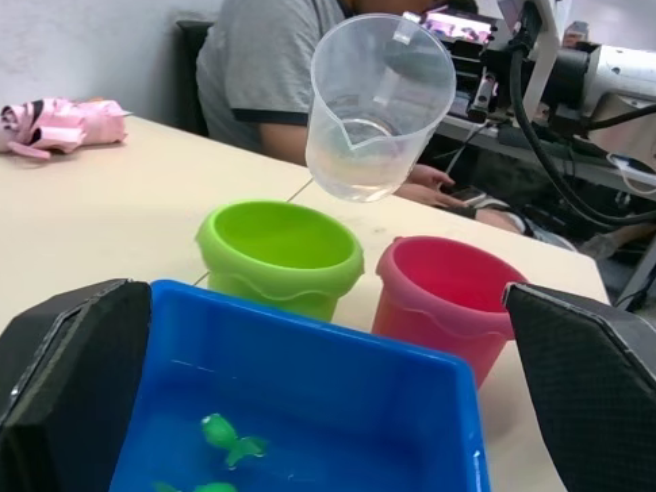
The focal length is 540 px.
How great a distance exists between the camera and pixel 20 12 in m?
0.68

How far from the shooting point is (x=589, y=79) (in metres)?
0.34

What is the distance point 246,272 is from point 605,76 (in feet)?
0.83

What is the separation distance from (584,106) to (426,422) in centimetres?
22.4

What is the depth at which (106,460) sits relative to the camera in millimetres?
75

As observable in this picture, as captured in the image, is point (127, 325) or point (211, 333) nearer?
point (127, 325)

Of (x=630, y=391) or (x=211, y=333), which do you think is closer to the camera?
(x=630, y=391)

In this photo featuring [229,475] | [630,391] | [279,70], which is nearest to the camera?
[630,391]

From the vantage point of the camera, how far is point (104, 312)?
75mm

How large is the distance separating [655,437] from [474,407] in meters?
0.21

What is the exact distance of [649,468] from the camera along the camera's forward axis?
0.06 m

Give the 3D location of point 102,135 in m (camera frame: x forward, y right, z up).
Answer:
(0.692, -0.297, 0.144)

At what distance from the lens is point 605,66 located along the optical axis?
0.34m

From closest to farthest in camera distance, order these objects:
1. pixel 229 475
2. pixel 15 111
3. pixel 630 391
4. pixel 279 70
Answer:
pixel 630 391, pixel 229 475, pixel 15 111, pixel 279 70

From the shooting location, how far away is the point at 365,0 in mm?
959

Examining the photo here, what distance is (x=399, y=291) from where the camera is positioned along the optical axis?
35.0cm

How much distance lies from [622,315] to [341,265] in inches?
10.59

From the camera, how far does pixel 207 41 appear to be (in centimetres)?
93.0

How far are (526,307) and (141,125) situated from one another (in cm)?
78.3

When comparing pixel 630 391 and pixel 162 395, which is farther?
pixel 162 395

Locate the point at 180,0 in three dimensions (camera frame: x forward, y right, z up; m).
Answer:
(0.954, -0.264, 0.437)

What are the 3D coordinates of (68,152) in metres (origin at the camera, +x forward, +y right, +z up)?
(0.652, -0.323, 0.116)
